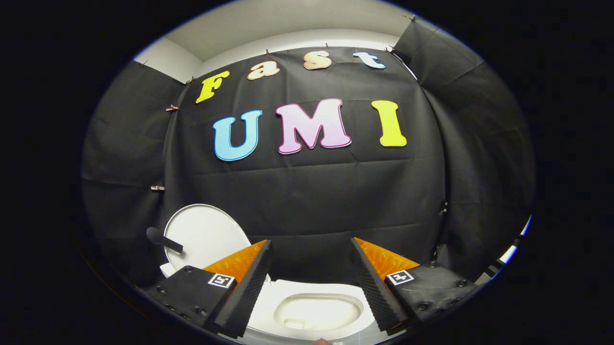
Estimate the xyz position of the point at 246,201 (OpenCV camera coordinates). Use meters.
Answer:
(-0.346, 0.165, 0.761)

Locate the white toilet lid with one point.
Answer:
(206, 235)

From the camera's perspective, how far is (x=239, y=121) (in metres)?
0.780

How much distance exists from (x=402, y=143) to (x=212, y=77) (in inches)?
58.99

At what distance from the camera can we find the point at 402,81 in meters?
0.663

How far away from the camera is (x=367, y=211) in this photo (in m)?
0.716

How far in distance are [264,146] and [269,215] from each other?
40.7cm

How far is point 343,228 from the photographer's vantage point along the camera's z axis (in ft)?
2.385

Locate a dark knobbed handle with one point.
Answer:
(163, 240)

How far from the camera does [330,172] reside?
72.7 centimetres

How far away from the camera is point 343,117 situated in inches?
28.23

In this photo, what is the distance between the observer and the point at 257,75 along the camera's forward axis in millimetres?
786

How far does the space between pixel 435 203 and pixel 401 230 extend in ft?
0.894

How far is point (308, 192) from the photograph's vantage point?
2.421ft

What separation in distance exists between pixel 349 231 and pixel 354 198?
20.1 centimetres

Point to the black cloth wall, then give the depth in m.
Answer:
(312, 191), 0.736 m

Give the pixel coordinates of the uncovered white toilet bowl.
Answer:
(316,311)

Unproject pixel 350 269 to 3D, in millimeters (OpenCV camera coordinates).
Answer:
(232, 638, 720)
